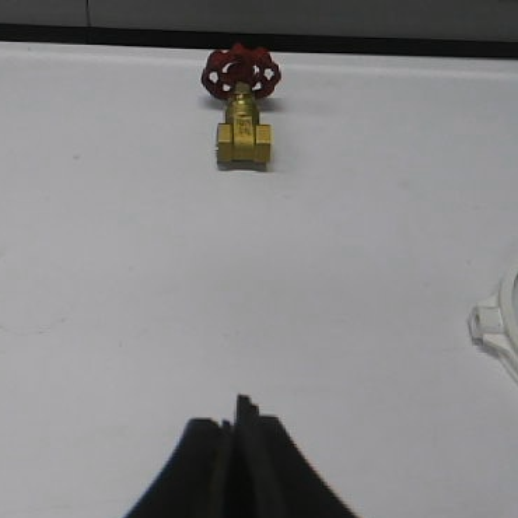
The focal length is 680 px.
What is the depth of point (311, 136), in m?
0.47
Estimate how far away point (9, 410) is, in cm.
33.9
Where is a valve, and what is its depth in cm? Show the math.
Position in the image: (240, 76)
Edge pixels: (238, 160), (242, 46)
Size in pixels = sqrt((242 - 238)**2 + (160 - 46)**2) = 114 px
Physical size ~ 7.4 cm
Distance = focal length * physical size / size in pixels = 680 * 7.4 / 114 = 44.1 cm
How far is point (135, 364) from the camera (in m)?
0.36
